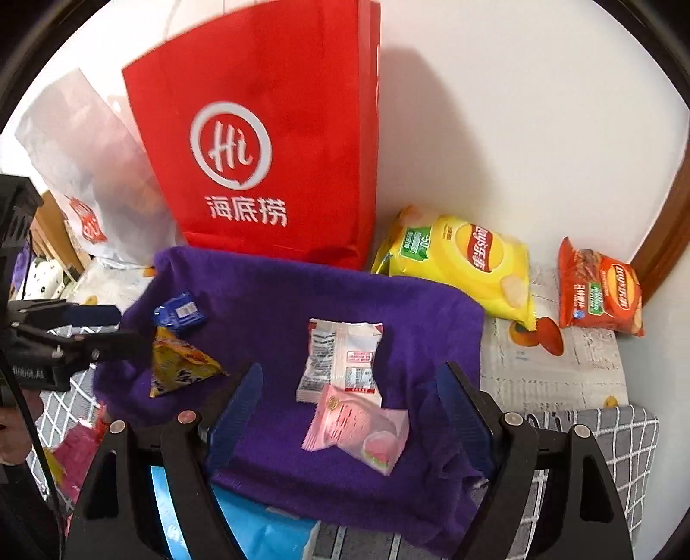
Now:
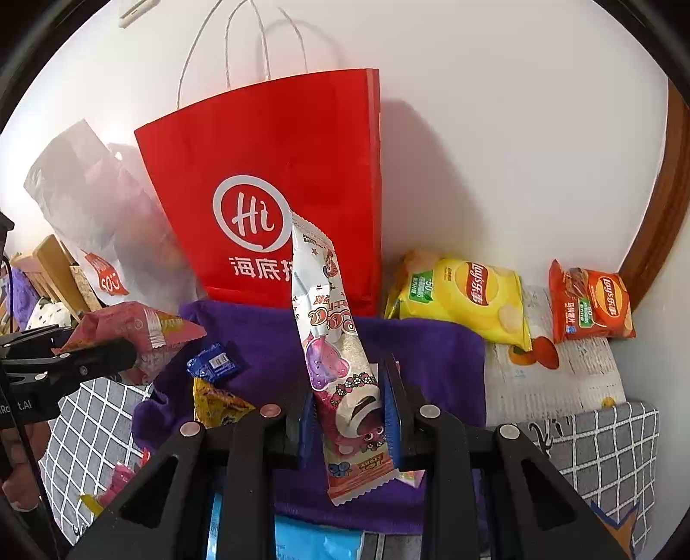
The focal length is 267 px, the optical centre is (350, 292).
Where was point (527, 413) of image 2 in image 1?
[524, 401]
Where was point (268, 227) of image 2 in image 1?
[246, 160]
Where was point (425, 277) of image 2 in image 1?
[422, 232]
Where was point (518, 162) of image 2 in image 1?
[533, 122]
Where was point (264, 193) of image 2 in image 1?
[243, 122]
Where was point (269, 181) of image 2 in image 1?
[248, 108]
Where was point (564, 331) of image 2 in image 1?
[571, 315]
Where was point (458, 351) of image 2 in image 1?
[453, 319]
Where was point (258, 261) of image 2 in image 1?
[234, 200]
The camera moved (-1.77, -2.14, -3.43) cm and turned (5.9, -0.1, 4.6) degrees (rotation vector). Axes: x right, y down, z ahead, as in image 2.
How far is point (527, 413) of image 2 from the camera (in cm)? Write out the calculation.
In image 1: (524, 401)
Lens distortion: too large to triangulate
Depth ≈ 21.8 cm
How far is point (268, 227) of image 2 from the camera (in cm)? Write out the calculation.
In image 1: (246, 160)
Lens distortion: too large to triangulate
Depth ≈ 23.1 cm
